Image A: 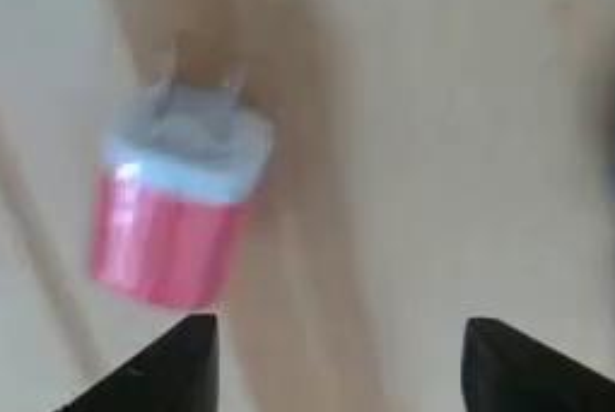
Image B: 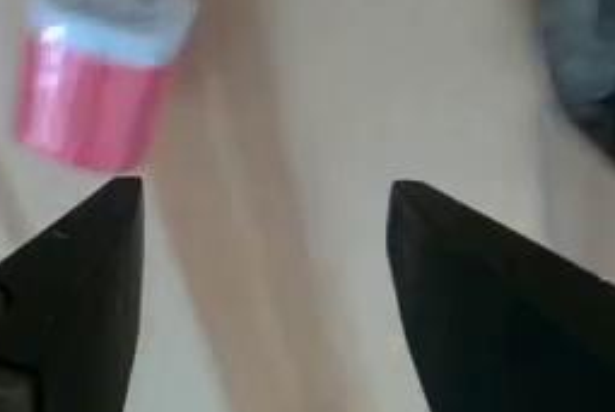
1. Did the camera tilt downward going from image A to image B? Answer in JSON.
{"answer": "yes"}
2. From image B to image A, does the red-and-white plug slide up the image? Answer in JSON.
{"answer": "no"}
